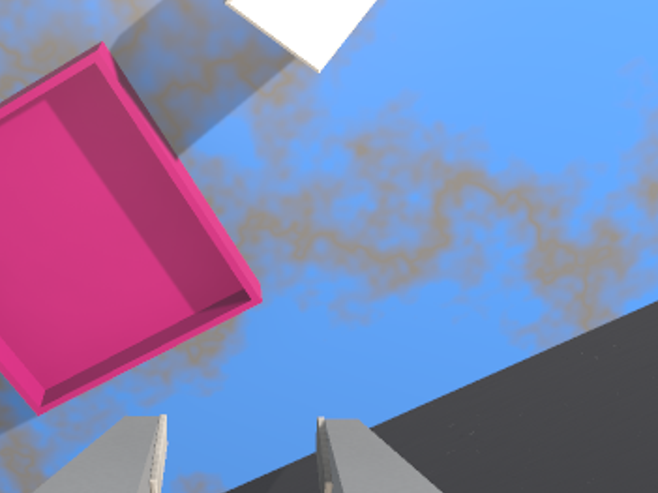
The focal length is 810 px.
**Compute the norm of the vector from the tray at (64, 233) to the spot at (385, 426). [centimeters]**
100 centimeters

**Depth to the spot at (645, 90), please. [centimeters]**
36 centimeters

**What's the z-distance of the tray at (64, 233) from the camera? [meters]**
0.35 meters

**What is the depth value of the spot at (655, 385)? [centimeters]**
132 centimeters

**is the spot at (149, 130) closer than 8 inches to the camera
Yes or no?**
No

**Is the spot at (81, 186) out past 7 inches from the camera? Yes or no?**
Yes

